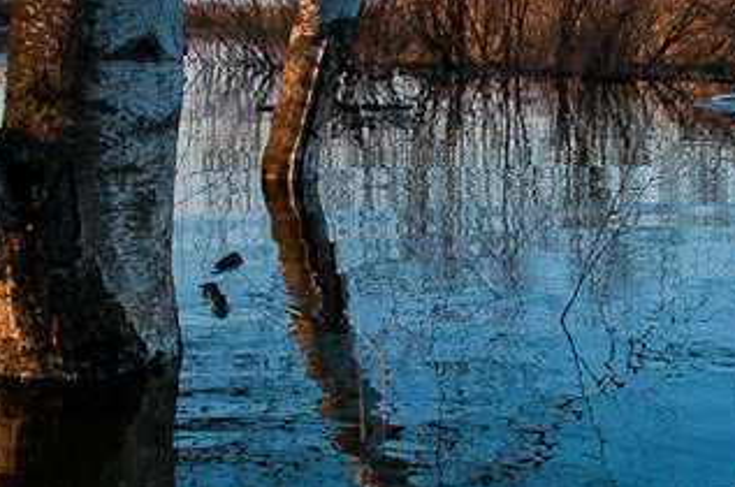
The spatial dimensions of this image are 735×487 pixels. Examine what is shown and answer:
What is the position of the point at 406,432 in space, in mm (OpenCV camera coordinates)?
(117, 539, 3353)

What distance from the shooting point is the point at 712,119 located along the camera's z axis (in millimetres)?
15688

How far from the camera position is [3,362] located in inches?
148

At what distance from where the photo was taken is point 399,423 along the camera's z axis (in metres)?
3.44

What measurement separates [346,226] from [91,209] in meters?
3.65

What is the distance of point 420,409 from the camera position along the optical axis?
3.56 m

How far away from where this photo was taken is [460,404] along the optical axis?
3598 mm

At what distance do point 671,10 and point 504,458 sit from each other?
76.2 feet

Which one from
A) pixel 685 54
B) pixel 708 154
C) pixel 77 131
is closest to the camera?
pixel 77 131

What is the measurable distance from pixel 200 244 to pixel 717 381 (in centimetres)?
346

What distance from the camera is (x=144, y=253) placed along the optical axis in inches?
147

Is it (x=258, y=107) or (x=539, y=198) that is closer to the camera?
(x=539, y=198)

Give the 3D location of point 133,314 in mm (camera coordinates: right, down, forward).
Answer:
(-726, 217, 3743)

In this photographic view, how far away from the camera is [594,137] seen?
12.8 metres

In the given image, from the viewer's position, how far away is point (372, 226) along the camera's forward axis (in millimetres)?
7141

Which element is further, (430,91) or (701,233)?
(430,91)

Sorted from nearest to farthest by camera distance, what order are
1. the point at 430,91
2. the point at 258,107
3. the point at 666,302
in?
1. the point at 666,302
2. the point at 258,107
3. the point at 430,91

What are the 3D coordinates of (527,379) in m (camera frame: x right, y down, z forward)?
(0.53, 0.45, 3.84)

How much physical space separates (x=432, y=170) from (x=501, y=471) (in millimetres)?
7024

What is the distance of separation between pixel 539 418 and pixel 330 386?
0.75 metres

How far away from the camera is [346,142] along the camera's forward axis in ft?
42.4

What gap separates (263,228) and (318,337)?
8.58ft

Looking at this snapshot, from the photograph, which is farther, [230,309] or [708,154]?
[708,154]
